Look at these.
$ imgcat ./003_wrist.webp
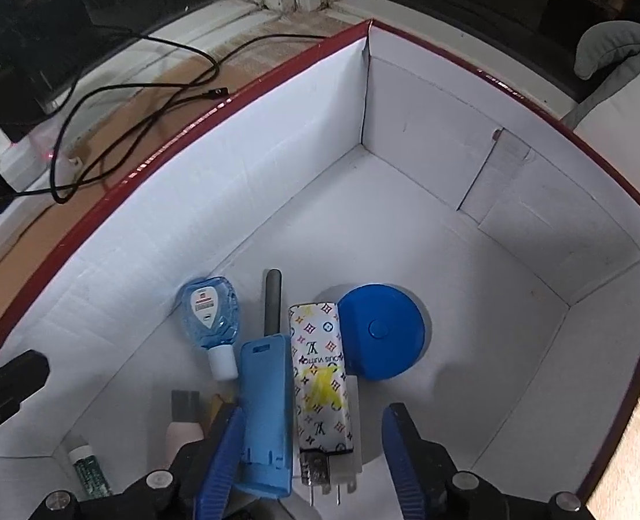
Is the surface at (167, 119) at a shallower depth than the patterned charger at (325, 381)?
nope
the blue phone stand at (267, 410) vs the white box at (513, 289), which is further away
the white box
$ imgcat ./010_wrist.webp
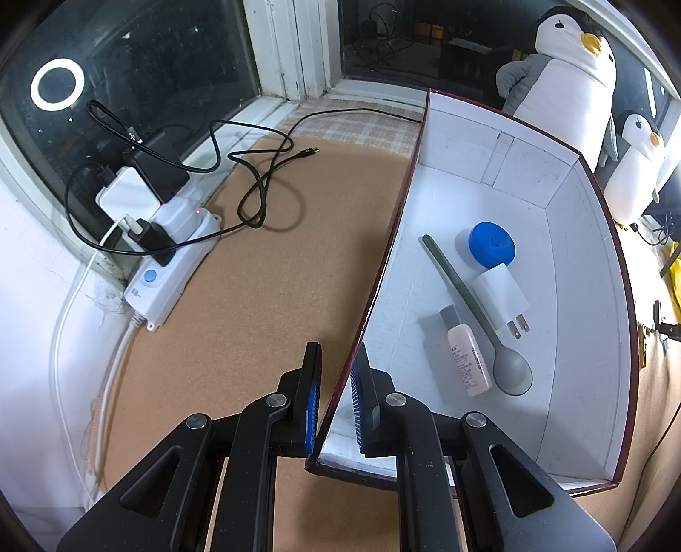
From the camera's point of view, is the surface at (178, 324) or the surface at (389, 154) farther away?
the surface at (389, 154)
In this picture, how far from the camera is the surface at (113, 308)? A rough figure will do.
7 inches
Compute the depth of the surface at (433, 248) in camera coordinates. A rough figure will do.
9 inches
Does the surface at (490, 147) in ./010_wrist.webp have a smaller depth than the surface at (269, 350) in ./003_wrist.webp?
nope
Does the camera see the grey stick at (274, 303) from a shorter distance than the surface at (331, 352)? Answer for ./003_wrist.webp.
nope
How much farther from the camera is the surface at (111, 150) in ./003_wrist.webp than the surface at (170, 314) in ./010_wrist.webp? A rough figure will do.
2 inches
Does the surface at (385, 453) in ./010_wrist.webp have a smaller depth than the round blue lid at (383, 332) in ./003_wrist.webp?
yep
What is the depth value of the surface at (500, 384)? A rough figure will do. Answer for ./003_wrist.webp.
7 inches
